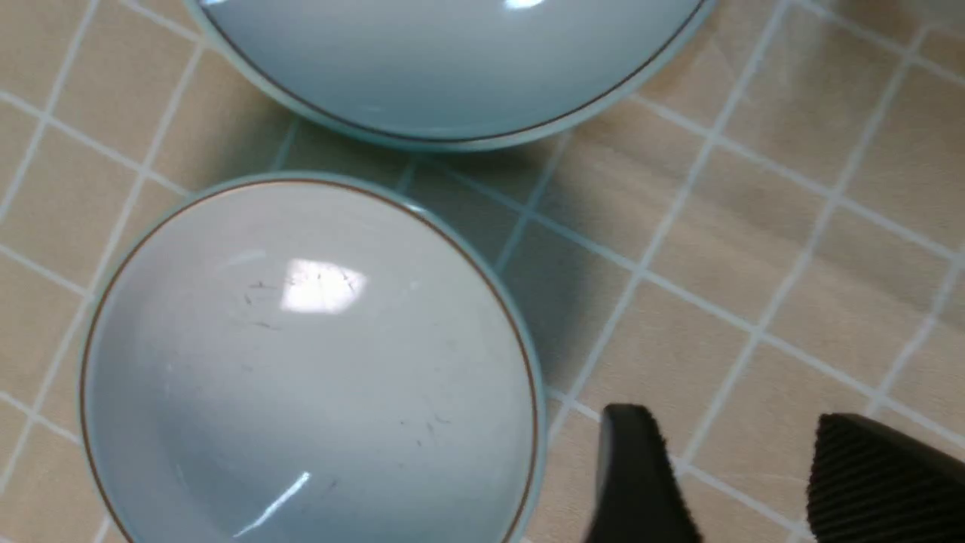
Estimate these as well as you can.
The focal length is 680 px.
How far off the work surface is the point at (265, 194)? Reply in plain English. Its height is 0.037 m.
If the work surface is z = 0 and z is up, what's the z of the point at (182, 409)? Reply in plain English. It's 0.018 m up.
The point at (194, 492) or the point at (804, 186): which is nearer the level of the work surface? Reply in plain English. It's the point at (804, 186).
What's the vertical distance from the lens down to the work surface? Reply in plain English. The camera is at 0.215 m.
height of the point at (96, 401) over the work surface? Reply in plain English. Its height is 0.040 m.
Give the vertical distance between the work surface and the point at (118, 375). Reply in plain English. Its height is 0.033 m.
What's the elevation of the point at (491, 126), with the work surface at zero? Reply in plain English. Its height is 0.015 m.
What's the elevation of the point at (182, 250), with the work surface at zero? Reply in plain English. Its height is 0.028 m.
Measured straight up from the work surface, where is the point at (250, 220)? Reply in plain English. It's 0.028 m up.
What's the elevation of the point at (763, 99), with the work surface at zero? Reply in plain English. It's 0.000 m up.
